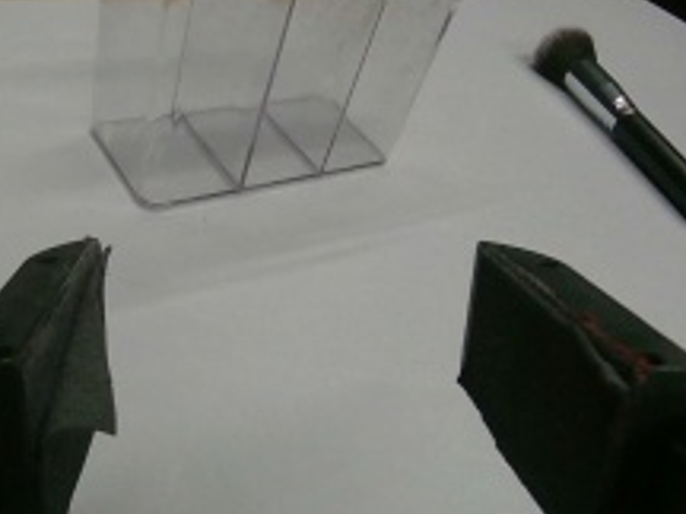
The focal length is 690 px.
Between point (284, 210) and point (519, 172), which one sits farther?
point (519, 172)

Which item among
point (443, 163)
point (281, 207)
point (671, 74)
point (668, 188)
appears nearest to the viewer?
point (281, 207)

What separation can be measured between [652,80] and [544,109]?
0.128 m

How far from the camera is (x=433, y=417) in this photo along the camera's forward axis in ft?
0.744

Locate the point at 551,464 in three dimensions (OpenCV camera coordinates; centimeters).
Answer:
(2.4, 2.5, 8.7)

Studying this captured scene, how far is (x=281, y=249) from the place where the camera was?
262 millimetres

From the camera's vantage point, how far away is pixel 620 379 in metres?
0.075

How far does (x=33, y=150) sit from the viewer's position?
255 mm

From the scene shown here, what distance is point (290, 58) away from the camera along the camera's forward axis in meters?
0.242

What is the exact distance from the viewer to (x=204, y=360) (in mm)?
211

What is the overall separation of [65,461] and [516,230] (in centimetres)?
27.0

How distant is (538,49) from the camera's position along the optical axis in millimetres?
454

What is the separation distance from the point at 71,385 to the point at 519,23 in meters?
0.501

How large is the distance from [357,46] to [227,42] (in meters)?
0.056

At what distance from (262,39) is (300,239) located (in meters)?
0.078

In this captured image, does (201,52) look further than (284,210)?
No

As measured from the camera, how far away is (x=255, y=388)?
8.26 inches

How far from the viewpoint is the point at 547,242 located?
1.061ft

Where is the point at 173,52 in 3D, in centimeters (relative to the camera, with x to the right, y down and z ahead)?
(-5.4, -6.5, 21.3)

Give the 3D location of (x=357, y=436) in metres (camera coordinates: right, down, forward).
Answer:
(0.003, 0.054, 0.211)

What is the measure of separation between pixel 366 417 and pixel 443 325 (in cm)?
5.8

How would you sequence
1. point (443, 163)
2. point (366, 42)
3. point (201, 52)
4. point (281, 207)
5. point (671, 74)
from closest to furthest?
point (201, 52) → point (366, 42) → point (281, 207) → point (443, 163) → point (671, 74)

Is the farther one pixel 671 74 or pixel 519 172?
pixel 671 74
